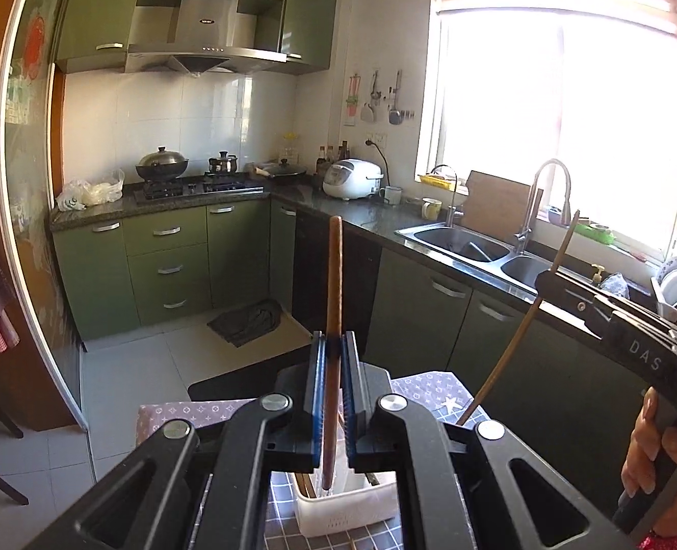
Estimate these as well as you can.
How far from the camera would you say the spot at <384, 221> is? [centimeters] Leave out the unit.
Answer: 135.0
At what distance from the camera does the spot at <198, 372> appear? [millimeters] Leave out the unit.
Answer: 1468
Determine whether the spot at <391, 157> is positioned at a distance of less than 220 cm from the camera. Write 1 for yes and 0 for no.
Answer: 1
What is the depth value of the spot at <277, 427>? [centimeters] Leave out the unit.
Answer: 7.4
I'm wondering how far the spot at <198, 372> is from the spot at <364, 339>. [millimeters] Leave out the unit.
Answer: 876
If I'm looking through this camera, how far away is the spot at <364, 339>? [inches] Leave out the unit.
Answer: 55.4
